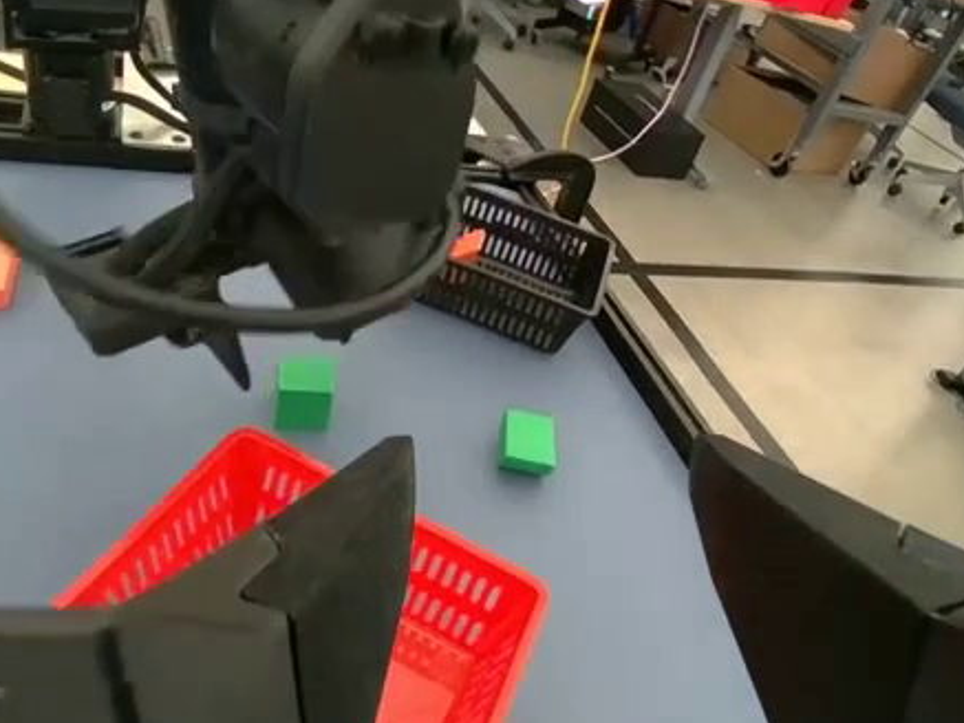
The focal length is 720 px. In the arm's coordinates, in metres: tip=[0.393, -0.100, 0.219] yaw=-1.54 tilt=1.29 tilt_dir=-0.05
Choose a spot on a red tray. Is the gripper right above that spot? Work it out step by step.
Red tray: pixel (473, 609)
Spot straight below the gripper: below the image
Error right in the image ≈ 0.035 m
Error up in the image ≈ 0.099 m
Image right, in the arm's axes = (cos(yaw), sin(yaw)) = (cos(-1.54), sin(-1.54)) = (0.031, -1.000)
Image up, in the arm's axes = (-sin(yaw), cos(yaw)) = (1.000, 0.031)
Move = error right × image right + error up × image up = 0.035 × (0.031, -1.000) + 0.099 × (1.000, 0.031) = (0.100, -0.032) m
New position = tip + move = (0.393, -0.100) + (0.100, -0.032) = (0.493, -0.132) m
Length of the move = √(0.100² + (-0.032)²) = 0.105 m
Lined up (within 0.02 m)? 0.105 ≥ 0.02, so no
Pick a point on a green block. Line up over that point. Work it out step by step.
Green block: pixel (528, 426)
Spot straight below the gripper: below the image
Error right in the image ≈ 0.066 m
Error up in the image ≈ 0.220 m
Image right, in the arm's axes = (cos(yaw), sin(yaw)) = (cos(-1.54), sin(-1.54)) = (0.031, -1.000)
Image up, in the arm's axes = (-sin(yaw), cos(yaw)) = (1.000, 0.031)
Move = error right × image right + error up × image up = 0.066 × (0.031, -1.000) + 0.220 × (1.000, 0.031) = (0.222, -0.059) m
New position = tip + move = (0.393, -0.100) + (0.222, -0.059) = (0.615, -0.159) m
Length of the move = √(0.222² + (-0.059)²) = 0.230 m
Lined up before moving (within 0.02 m)? 0.230 ≥ 0.02, so no
